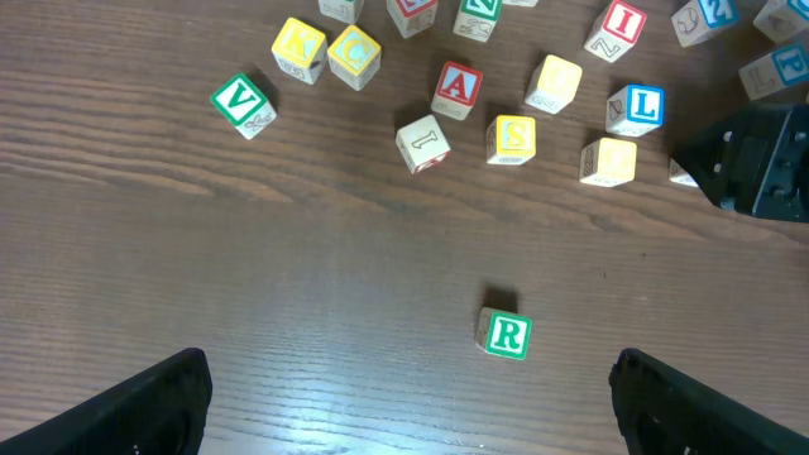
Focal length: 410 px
Against the block at (298, 46), is the yellow cube at (611, 153) down or up in the picture? Answer: Down
To get to the yellow cube at (611, 153), must the block at (298, 46) move right or left in the picture? Answer: Right
Is a finger opening of 17 millimeters wide enough for the block at (298, 46)? Write 1 for yes and 0 for no. Answer: 0
